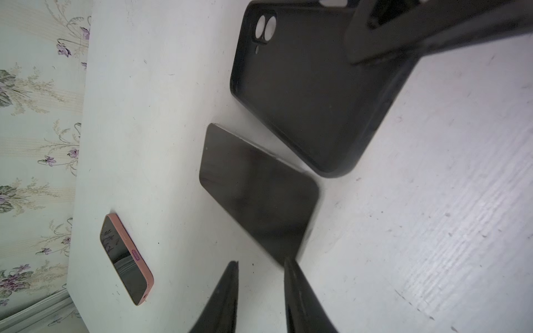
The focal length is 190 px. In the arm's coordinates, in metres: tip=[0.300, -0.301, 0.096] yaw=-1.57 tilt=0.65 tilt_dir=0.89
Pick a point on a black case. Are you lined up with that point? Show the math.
Black case: at (303, 95)
Where the gripper would land if it went straight down: (308, 220)
Offset right in the picture ≈ 0.006 m (measured parallel to the ground, though from here the point appears left of the landing spot)
Offset up in the picture ≈ 0.089 m
Picture right, in the arm's axes = (cos(yaw), sin(yaw)) = (cos(-1.57), sin(-1.57)) = (0.001, -1.000)
Picture up, in the arm's axes = (-sin(yaw), cos(yaw)) = (1.000, 0.001)
Move = offset right · picture right + offset up · picture up = 0.006 · (0.001, -1.000) + 0.089 · (1.000, 0.001) = (0.089, -0.006) m
Target = tip + move = (0.300, -0.301) + (0.089, -0.006) = (0.389, -0.307) m
Length of the move = √(0.089² + (-0.006)²) = 0.089 m
Lined up (within 0.02 m)? 0.089 ≥ 0.02, so no
